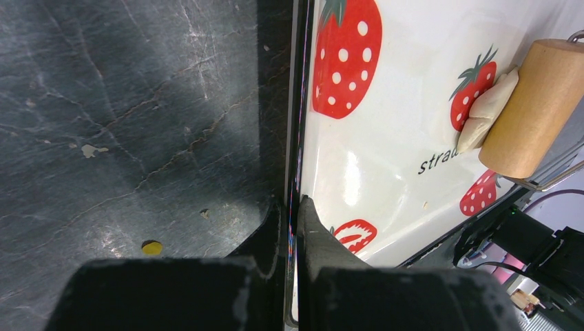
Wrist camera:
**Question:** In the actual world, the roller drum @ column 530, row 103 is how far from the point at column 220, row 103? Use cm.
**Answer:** ~21cm

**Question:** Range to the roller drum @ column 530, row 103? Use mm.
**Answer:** ~202mm

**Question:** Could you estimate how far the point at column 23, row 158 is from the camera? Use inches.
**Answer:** ~3in

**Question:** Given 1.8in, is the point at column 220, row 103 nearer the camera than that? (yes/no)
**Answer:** no

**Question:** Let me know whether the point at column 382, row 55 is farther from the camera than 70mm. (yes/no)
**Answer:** yes

